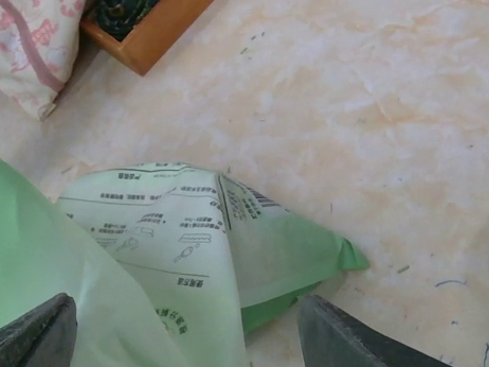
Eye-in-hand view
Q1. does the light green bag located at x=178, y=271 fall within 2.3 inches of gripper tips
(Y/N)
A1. N

